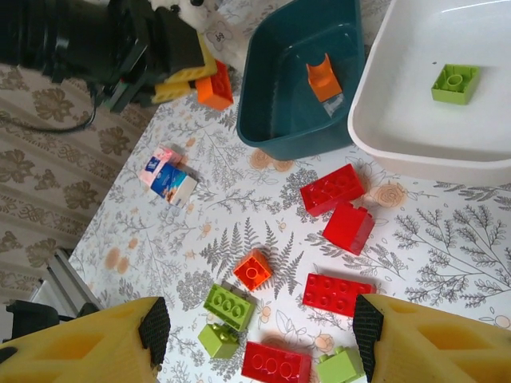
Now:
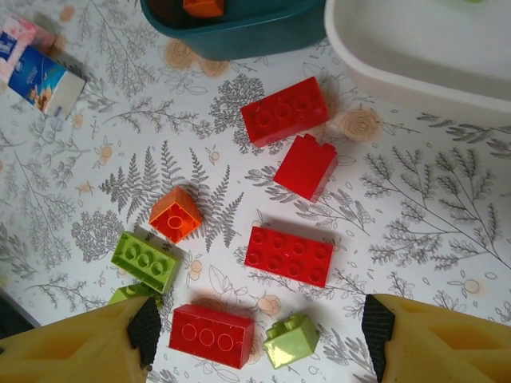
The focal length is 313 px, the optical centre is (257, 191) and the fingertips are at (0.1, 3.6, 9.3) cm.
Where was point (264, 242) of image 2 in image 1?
[317, 284]
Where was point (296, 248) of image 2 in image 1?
[342, 287]
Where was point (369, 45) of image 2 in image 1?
[390, 139]
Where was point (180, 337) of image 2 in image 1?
[250, 365]
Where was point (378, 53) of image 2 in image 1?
[397, 144]
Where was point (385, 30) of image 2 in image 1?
[400, 129]
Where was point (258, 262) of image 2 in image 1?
[312, 301]
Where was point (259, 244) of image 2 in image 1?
[313, 286]
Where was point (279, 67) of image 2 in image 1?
[329, 161]
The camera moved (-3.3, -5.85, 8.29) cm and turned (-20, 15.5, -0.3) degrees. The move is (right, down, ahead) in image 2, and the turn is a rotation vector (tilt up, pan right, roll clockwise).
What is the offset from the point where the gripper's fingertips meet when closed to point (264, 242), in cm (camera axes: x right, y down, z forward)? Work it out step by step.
Match in image 1: (317, 284)
Lens distortion: small
With the camera's turn undone = (317, 284) rotated by (20, -15.5, 0.3) degrees = (230, 171)
Parallax in y = 171 - 242 = -71 px
Pixels from centre = 171 - 191 = -20 px
Depth = (focal length * move down - pixels from centre * move ahead) / parallax = (313 * (-5.85) - (-20) * 8.29) / (-71) = (-1831.05 - (-165.8)) / (-71) = -1665.25 / (-71) = 23.5 cm
Right of the camera = (x - centre x) * depth / focal length = (264 - 257) * 23.5 / 313 = 0.5 cm
Down from the camera = (y - centre y) * depth / focal length = (242 - 191) * 23.5 / 313 = 3.8 cm
Offset = (right, down, depth) - fingertips = (0.5, 3.8, 23.5) - (0.1, 3.6, 9.3) = (0.4, 0.2, 14.2) cm
Between the fingers? no
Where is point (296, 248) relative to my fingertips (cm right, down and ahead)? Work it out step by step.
Match in image 1: (342, 287)
Lens distortion: small
With the camera's turn undone = (342, 287) rotated by (20, -15.5, 0.3) degrees = (253, 173)
Parallax in y = 173 - 248 = -75 px
Pixels from centre = 173 - 191 = -18 px
Depth = (focal length * move down - pixels from centre * move ahead) / parallax = (313 * (-5.85) - (-18) * 8.29) / (-75) = (-1831.05 - (-149.22)) / (-75) = -1681.83 / (-75) = 22.4 cm
Right of the camera = (x - centre x) * depth / focal length = (296 - 257) * 22.4 / 313 = 2.8 cm
Down from the camera = (y - centre y) * depth / focal length = (248 - 191) * 22.4 / 313 = 4.1 cm
Offset = (right, down, depth) - fingertips = (2.8, 4.1, 22.4) - (0.1, 3.6, 9.3) = (2.7, 0.5, 13.1) cm
Between the fingers? no
